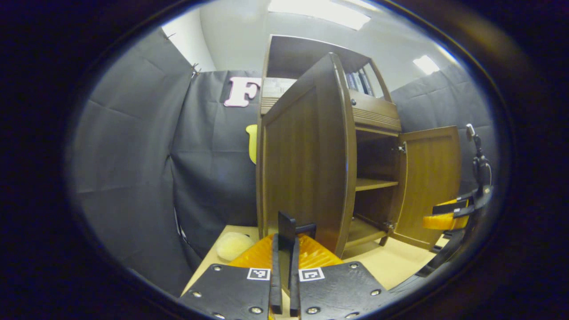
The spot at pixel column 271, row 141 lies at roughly 30 cm from the camera.
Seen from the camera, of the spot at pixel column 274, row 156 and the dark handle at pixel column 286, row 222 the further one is the spot at pixel column 274, row 156.
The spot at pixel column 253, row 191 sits 81 cm from the camera.
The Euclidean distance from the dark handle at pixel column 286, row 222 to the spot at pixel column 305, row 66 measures 88 cm.
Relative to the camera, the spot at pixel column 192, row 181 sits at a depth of 72 cm.
